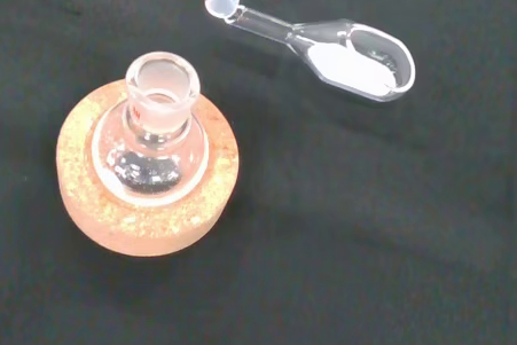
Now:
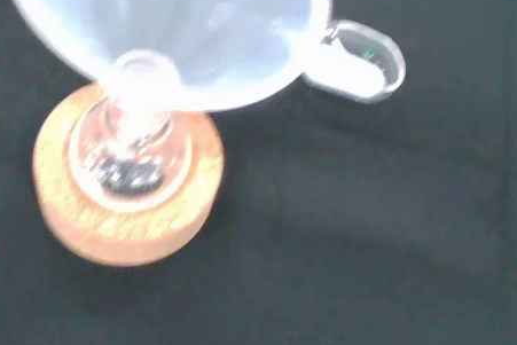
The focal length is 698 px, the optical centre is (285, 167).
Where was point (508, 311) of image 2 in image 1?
[510, 309]
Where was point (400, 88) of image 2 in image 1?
[411, 88]
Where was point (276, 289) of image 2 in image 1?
[288, 284]
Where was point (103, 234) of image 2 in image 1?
[125, 229]
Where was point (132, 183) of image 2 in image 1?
[152, 181]
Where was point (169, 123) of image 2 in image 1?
[187, 122]
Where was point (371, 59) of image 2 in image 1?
[383, 60]
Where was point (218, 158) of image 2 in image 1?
[234, 158]
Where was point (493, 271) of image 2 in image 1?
[497, 270]
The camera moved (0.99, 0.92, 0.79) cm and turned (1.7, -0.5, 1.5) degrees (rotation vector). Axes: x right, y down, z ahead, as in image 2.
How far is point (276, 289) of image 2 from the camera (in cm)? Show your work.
In image 1: (288, 284)
Lens distortion: small
Corrected for the turn = (288, 284) rotated by (-1.7, 0.5, -1.5) degrees = (297, 305)
Shift in x = 297 - 276 = 21 px
Pixels from centre = 297 - 285 = 12 px
Depth = (focal length * move right - pixels from centre * move ahead) / shift = (698 * 0.99 - 12 * 0.79) / 21 = (691.02 - 9.48) / 21 = 681.54 / 21 = 32.5 cm
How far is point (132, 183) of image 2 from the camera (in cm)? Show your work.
In image 1: (152, 181)
Lens distortion: small
Corrected for the turn = (152, 181) rotated by (-1.7, 0.5, -1.5) degrees = (159, 205)
Shift in x = 159 - 132 = 27 px
Pixels from centre = 159 - 285 = -126 px
Depth = (focal length * move right - pixels from centre * move ahead) / shift = (698 * 0.99 - (-126) * 0.79) / 27 = (691.02 - (-99.54)) / 27 = 790.56 / 27 = 29.3 cm
